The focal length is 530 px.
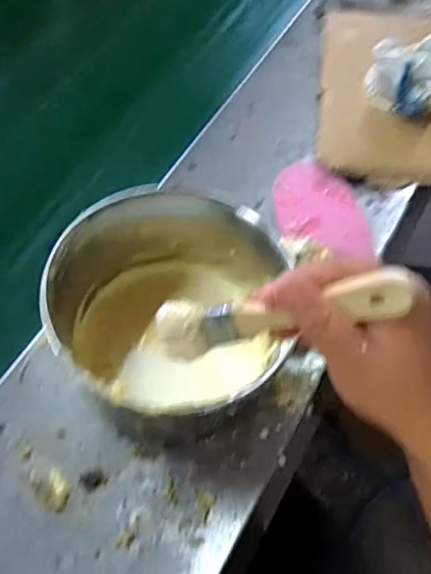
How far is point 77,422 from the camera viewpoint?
424 mm

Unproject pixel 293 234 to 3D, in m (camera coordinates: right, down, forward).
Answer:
(0.077, -0.050, 0.529)

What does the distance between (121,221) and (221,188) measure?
7.61 inches

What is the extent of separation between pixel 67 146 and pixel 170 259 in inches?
14.83

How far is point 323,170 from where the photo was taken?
1.877 feet

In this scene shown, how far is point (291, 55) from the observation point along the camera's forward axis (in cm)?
66.8

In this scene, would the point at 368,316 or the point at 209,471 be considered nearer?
the point at 368,316

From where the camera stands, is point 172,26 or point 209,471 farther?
point 172,26

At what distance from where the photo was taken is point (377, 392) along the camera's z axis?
10.16 inches

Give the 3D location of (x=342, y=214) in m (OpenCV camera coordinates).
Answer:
(0.127, -0.072, 0.542)

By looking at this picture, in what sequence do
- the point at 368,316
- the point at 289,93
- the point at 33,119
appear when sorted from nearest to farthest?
the point at 368,316 → the point at 289,93 → the point at 33,119

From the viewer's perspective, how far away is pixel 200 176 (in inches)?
22.45

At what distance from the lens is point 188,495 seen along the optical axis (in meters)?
0.397

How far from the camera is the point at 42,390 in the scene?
42.8 cm

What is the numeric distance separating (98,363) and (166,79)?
1.744 ft

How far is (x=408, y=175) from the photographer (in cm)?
57.2

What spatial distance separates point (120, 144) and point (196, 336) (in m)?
0.519

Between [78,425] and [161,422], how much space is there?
2.92 inches

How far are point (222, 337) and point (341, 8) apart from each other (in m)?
0.588

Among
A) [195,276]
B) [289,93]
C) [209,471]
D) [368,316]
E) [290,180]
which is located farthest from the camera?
[289,93]

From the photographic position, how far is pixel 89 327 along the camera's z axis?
1.428 ft

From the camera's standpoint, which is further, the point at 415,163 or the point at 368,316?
the point at 415,163

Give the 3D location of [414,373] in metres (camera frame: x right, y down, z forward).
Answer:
(0.096, 0.042, 0.254)
